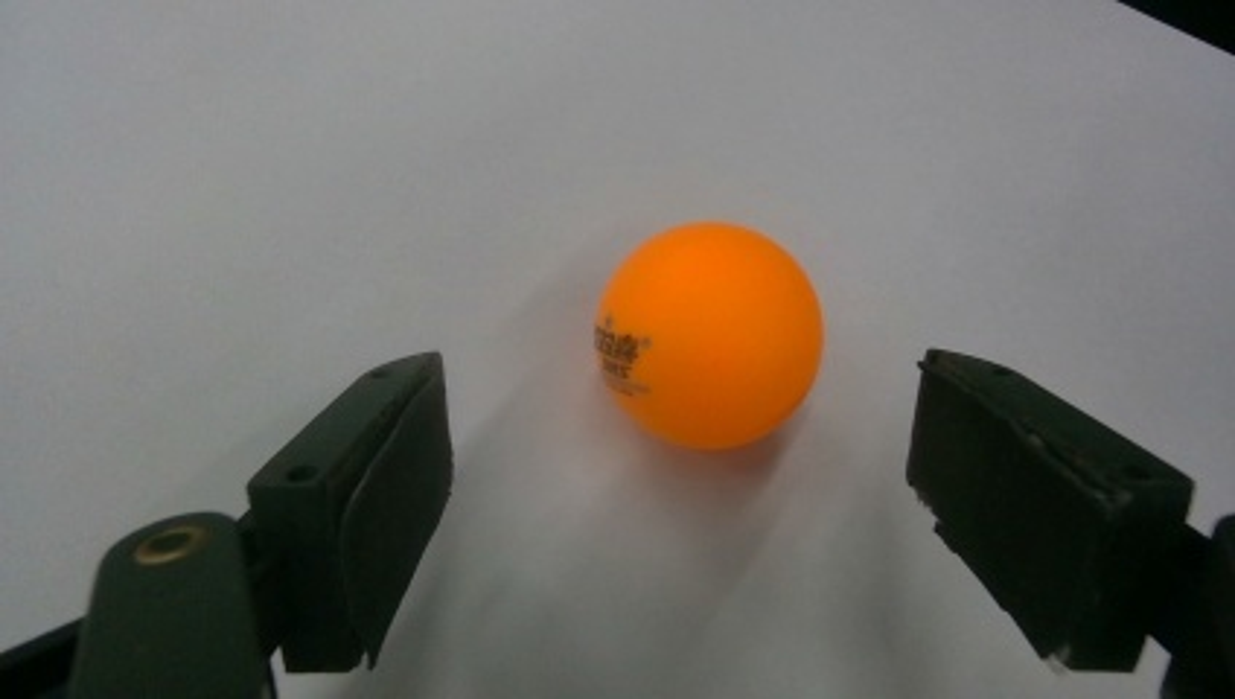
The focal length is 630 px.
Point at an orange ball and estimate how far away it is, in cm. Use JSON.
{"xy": [709, 313], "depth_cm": 9.6}
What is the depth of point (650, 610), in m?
0.106
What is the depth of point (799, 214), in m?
0.162
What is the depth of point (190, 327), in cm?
11.9
